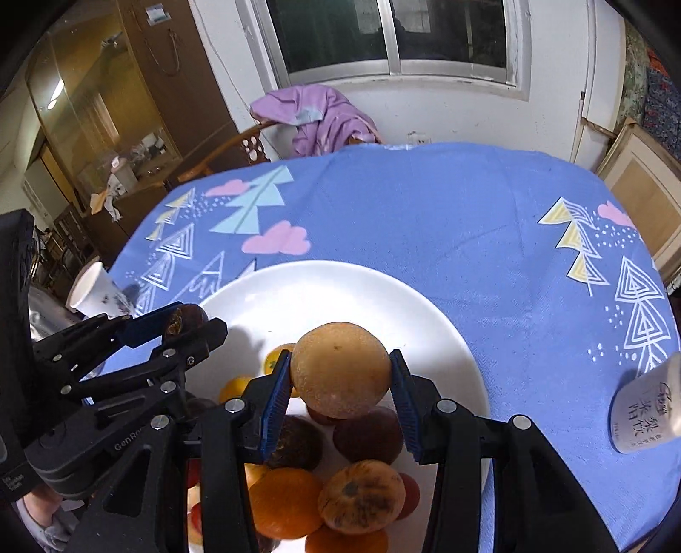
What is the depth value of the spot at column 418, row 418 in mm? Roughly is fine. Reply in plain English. From the look of it, the spot at column 418, row 418 is 72 mm from the camera.
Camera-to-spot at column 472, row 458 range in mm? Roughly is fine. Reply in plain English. The z-distance from the camera to the spot at column 472, row 458 is 51 mm.
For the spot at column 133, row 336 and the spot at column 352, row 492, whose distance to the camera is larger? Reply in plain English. For the spot at column 133, row 336 versus the spot at column 352, row 492, the deeper object is the spot at column 133, row 336.
